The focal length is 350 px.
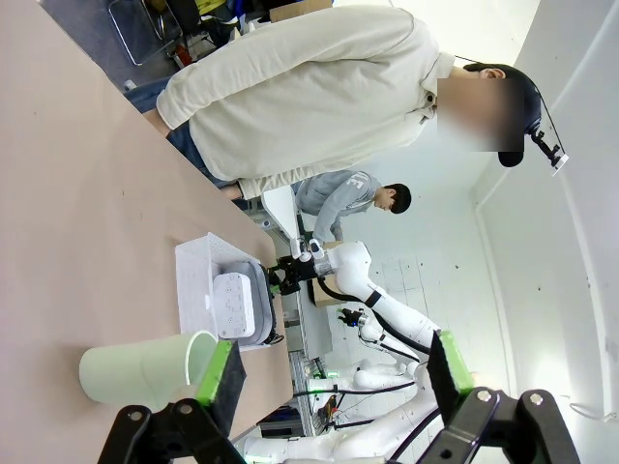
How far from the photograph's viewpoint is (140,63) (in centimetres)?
164.6

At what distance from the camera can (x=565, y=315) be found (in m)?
2.001

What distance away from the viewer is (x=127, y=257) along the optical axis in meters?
0.458

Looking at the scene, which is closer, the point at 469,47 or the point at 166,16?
the point at 166,16

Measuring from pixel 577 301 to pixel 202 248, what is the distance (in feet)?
7.835

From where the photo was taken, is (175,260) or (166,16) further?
(166,16)

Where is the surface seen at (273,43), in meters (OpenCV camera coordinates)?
(-0.068, -0.362, 0.586)

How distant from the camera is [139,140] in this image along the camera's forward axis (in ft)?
1.743

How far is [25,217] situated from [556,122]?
8.439 ft

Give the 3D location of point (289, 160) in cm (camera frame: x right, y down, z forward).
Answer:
(-4.8, -18.3, 82.7)

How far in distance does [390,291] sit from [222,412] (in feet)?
11.462

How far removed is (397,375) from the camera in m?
2.021

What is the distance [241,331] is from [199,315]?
0.148 metres

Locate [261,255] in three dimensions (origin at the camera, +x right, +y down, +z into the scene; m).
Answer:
(-0.152, 0.058, 1.104)

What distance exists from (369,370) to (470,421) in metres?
2.145

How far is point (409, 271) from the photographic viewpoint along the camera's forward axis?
3.476m

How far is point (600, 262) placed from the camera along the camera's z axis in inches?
62.50

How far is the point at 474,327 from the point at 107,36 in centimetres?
374.4

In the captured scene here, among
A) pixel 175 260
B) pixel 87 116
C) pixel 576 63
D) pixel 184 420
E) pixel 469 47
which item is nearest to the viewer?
pixel 184 420

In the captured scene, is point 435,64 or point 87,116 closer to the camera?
point 87,116

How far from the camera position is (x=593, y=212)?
160.6 centimetres

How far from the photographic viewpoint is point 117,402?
31.1cm

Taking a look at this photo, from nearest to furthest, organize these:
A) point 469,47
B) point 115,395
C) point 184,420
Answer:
point 184,420 → point 115,395 → point 469,47
